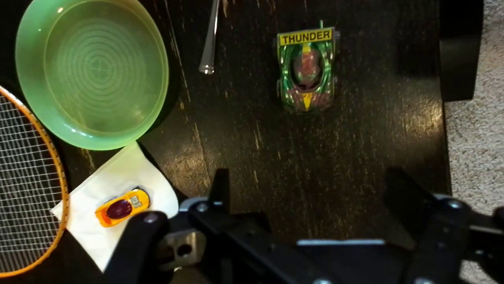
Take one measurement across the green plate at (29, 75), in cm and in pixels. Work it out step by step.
Physical size ≈ 18.4 cm
Opposite edges: (17, 75), (172, 75)
Size in the image = 172 - 17 = 155 px
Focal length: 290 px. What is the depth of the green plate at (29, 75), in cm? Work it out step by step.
Depth = focal length · physical size / size in the image = 290 · 18.4 / 155 = 34.4 cm
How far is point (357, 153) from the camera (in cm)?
32.0
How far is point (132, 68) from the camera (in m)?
0.338
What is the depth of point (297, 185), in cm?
33.8
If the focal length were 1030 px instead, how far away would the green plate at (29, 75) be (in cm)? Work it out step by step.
Depth = focal length · physical size / size in the image = 1030 · 18.4 / 155 = 122.3 cm
